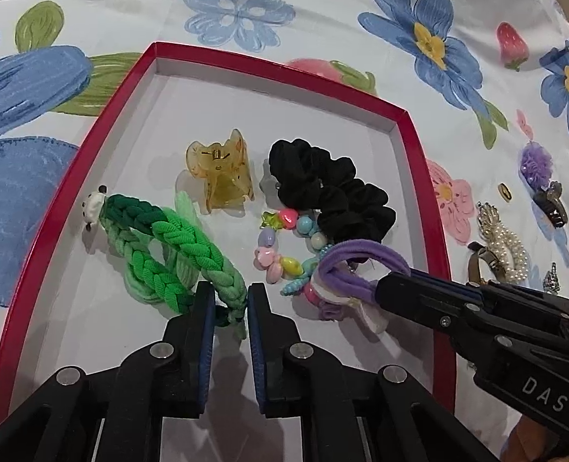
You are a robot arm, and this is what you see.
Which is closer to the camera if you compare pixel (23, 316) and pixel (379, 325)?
pixel (23, 316)
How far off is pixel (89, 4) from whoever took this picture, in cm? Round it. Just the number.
18
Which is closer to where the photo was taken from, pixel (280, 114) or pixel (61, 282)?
pixel (61, 282)
